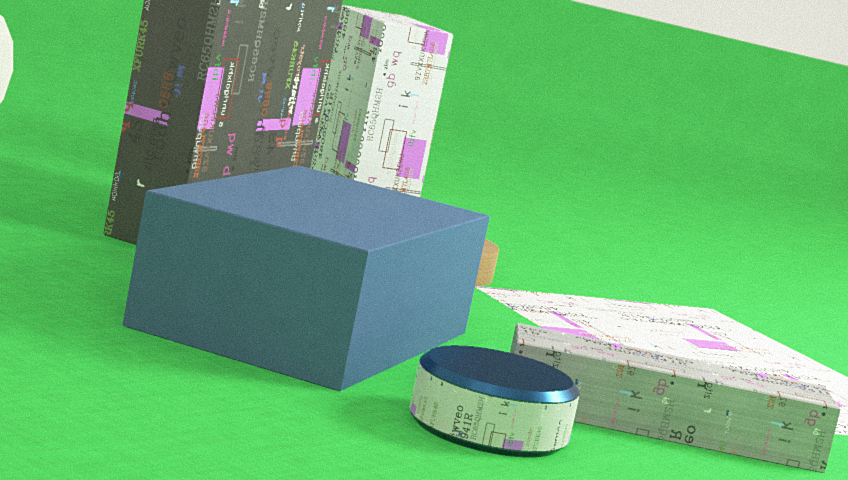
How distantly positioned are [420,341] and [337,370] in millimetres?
118

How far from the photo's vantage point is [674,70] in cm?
400.6

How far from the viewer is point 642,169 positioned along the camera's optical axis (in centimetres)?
220.2

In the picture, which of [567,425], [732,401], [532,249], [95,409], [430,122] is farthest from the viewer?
[532,249]

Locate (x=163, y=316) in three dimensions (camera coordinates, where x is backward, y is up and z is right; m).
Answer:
(-1.025, -0.042, -0.143)

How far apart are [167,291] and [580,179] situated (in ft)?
3.40

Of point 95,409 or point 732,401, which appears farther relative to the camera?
point 732,401

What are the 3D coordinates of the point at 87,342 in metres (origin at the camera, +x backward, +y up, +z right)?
(-0.989, -0.054, -0.178)

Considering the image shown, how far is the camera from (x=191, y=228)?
39.91 inches

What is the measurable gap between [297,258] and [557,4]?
5028 mm

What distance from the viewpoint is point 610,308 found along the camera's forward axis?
53.42 inches

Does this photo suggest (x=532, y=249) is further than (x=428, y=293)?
Yes

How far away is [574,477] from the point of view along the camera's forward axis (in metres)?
0.93

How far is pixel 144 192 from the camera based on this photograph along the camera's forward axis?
123.8 centimetres

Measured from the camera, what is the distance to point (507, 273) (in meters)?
1.41

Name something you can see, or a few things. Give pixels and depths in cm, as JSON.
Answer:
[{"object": "can", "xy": [494, 401], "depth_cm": 93.0}]

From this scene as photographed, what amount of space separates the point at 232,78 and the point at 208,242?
0.25m

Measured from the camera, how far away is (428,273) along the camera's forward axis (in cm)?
108.3
